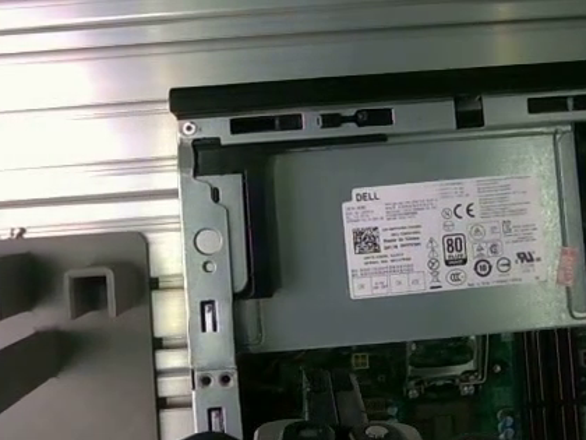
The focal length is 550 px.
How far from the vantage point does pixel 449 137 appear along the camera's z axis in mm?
212

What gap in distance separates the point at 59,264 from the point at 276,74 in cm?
19.4

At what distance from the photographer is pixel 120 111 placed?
372mm

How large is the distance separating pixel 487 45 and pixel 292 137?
23.7 centimetres

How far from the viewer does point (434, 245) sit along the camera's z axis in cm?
21.5

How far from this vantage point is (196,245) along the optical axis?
0.661 feet

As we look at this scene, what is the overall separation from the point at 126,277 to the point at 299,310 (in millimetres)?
172

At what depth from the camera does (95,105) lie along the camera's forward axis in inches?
14.65

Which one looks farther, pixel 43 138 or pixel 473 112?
pixel 43 138

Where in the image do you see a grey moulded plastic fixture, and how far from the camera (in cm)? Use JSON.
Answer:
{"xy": [59, 358], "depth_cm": 37.0}

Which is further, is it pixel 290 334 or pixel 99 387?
pixel 99 387

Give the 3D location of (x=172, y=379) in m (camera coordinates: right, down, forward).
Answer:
(-0.081, 0.106, 0.375)

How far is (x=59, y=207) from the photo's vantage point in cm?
37.4

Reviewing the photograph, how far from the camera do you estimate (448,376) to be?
13.92 inches

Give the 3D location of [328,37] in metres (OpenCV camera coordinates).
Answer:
(0.025, -0.126, 0.373)

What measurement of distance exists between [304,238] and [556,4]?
0.948 feet

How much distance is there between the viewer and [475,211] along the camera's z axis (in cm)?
21.5

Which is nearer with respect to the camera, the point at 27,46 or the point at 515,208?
the point at 515,208
